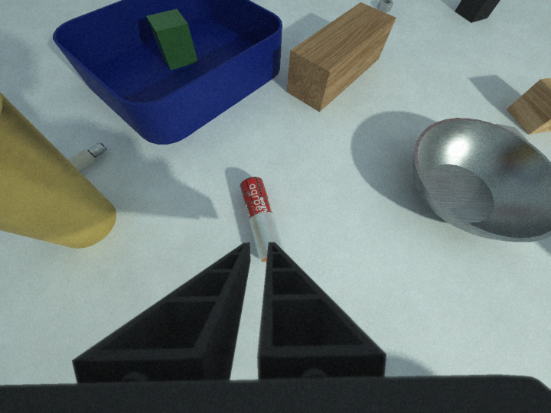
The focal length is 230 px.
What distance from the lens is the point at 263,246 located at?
0.176 metres

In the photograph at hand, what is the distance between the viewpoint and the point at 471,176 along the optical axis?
231 mm

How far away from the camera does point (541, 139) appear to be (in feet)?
0.859

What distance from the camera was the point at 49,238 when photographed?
0.523ft

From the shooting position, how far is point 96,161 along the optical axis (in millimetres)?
228

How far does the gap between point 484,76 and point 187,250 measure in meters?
0.420

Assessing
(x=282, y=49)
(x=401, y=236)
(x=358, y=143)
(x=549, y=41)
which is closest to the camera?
(x=401, y=236)

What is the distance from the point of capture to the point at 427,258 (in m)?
0.197

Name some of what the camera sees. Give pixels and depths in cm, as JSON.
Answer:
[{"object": "tray", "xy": [148, 75], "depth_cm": 28.1}, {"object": "battery", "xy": [260, 216], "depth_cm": 18.6}, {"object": "plug", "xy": [86, 157], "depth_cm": 21.8}, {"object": "block", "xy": [337, 55], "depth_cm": 23.6}, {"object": "bowl", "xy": [484, 180], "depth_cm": 22.8}, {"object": "cup", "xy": [46, 189], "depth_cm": 13.3}]

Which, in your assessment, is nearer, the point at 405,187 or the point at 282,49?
the point at 405,187

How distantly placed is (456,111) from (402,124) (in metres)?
0.075

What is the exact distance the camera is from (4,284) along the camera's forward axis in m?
0.177

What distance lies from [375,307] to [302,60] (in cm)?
23.7

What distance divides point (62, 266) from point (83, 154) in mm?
101

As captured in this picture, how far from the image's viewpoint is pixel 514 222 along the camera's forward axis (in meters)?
0.198

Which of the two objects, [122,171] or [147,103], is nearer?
[147,103]

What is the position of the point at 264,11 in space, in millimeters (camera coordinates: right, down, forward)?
(-13, -225, 271)

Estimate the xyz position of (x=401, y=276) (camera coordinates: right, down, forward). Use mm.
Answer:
(102, 57, 190)
